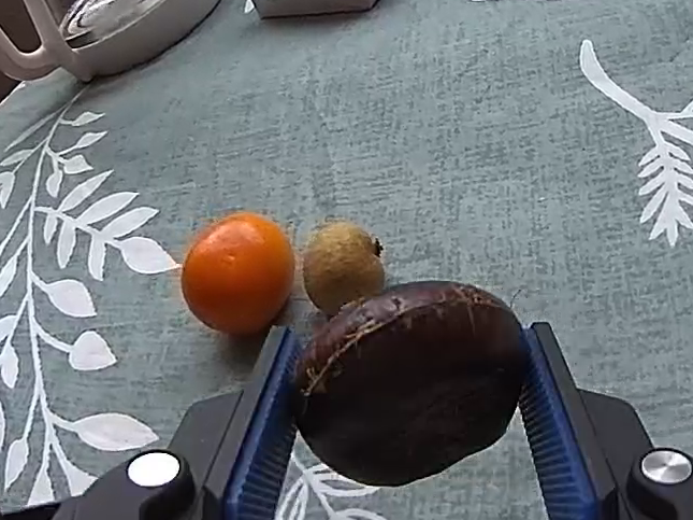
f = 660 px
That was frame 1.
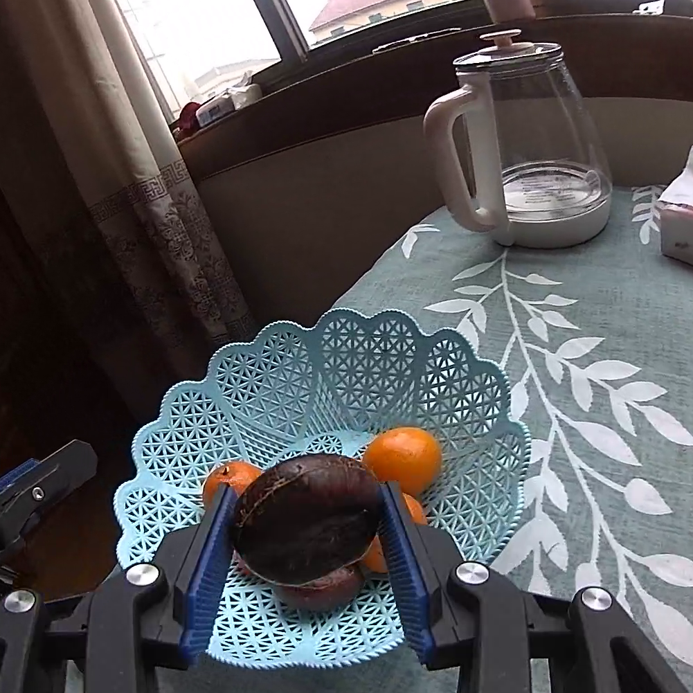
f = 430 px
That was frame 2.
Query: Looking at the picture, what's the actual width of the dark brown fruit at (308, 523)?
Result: roughly 40 mm
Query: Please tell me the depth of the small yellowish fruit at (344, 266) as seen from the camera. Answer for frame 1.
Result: About 200 mm.
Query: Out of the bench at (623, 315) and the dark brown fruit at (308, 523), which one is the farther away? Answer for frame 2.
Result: The bench is farther.
